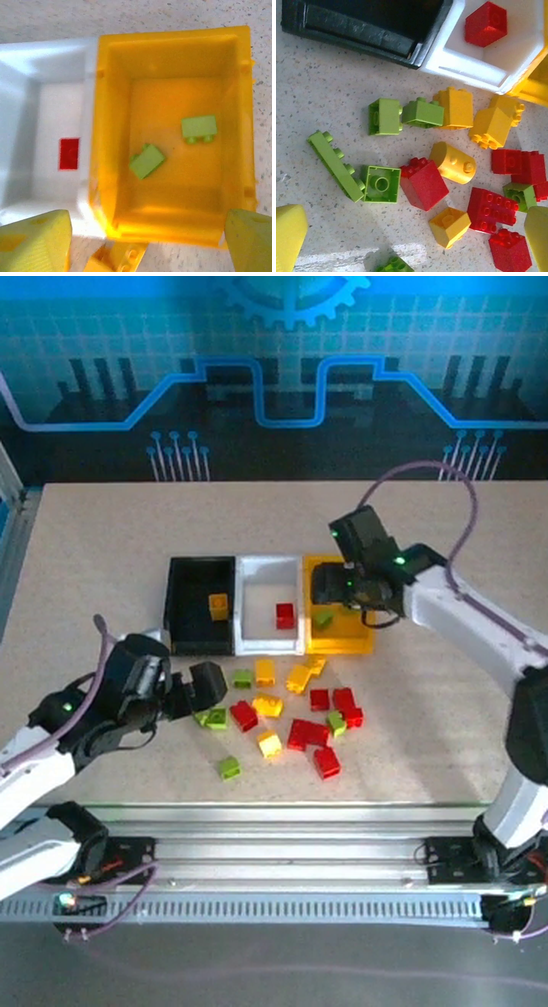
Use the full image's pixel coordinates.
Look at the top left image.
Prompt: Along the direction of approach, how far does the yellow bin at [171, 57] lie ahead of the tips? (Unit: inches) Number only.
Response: 5.5

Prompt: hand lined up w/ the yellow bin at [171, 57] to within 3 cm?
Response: No

